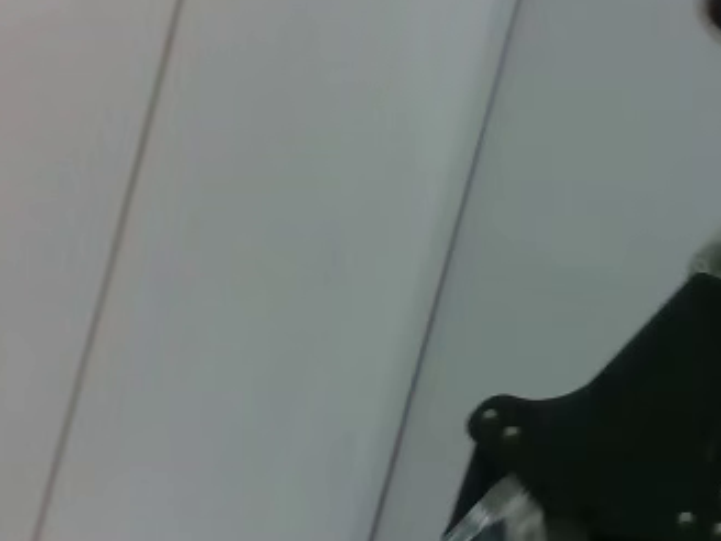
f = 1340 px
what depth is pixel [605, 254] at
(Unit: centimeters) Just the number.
101.6
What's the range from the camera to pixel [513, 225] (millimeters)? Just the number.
1053
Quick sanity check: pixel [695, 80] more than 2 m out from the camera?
No.
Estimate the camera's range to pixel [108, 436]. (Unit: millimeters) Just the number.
740
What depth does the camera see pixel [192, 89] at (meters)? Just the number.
0.740
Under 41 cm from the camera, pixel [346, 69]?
No.
